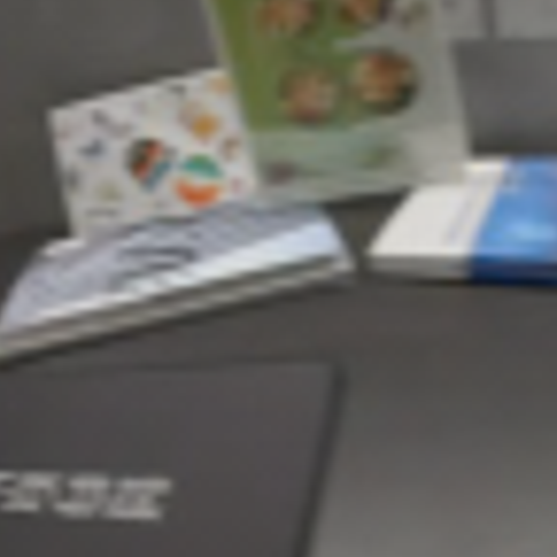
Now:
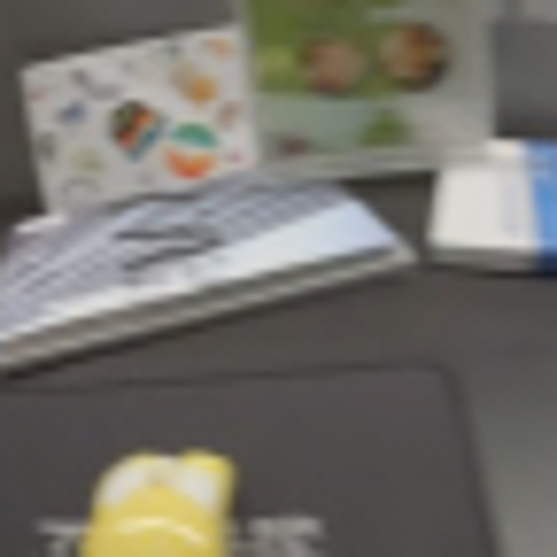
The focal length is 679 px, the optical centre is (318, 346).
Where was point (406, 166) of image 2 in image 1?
[385, 186]
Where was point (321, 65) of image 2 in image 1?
[298, 95]
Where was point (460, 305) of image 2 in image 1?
[385, 309]
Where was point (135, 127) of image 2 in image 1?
[148, 160]
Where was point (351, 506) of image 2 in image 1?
[207, 475]
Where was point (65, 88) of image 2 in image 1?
[87, 128]
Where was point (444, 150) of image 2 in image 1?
[422, 170]
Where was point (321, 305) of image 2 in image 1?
[261, 310]
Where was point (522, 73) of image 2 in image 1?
[504, 90]
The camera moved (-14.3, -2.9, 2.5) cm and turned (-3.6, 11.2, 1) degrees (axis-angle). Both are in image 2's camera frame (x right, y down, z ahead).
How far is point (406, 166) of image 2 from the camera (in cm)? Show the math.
In image 1: (385, 186)
Lens distortion: small
With the camera's turn undone = (385, 186) rotated by (3.6, -11.2, -1) degrees = (249, 140)
Parallax in x = 249 - 406 = -157 px
Pixels from centre = 249 - 318 = -69 px
Depth = (focal length * move right - pixels from centre * move ahead) / parallax = (679 * (-14.3) - (-69) * 2.5) / (-157) = (-9709.7 - (-172.5)) / (-157) = -9537.2 / (-157) = 60.7 cm
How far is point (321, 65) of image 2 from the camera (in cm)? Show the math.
In image 1: (298, 95)
Lens distortion: too large to triangulate
Estimated depth ~ 55.3 cm
